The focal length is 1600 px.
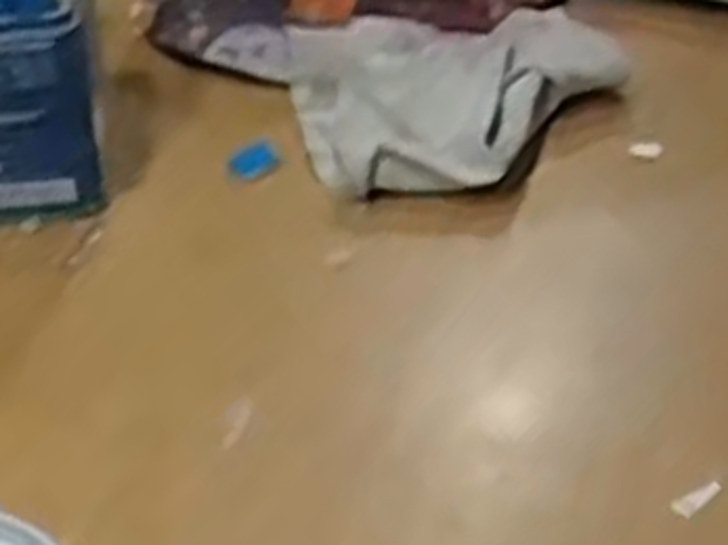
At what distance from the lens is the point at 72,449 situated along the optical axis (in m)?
0.65

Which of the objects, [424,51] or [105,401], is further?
[424,51]

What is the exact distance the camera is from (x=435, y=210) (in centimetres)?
74.9

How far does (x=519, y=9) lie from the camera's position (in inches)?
34.04

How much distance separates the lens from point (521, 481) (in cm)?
62.9

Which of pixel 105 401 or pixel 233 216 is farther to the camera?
pixel 233 216

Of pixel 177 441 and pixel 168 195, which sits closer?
pixel 177 441

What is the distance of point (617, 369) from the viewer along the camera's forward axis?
0.67 meters

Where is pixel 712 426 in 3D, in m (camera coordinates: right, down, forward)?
(0.138, 0.061, 0.651)

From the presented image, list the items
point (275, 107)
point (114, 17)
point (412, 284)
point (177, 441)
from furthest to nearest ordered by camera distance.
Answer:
point (114, 17) > point (275, 107) > point (412, 284) > point (177, 441)

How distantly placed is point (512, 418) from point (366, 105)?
0.22 meters

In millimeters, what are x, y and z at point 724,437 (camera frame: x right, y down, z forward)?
(142, 65, 646)

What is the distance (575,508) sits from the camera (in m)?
0.62

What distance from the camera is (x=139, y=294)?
70.1 centimetres

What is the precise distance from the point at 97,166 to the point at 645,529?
0.31 meters

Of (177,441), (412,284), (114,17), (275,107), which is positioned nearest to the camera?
(177,441)

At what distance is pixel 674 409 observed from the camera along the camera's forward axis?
0.66 m

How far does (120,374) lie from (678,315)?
9.45 inches

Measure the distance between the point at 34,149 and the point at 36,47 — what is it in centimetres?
5.6

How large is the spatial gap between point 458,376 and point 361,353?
4.1cm

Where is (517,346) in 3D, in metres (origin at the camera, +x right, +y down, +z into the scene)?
(0.064, 0.031, 0.677)

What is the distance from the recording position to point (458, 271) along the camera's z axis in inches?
28.23

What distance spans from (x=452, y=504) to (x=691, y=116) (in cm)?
28.2
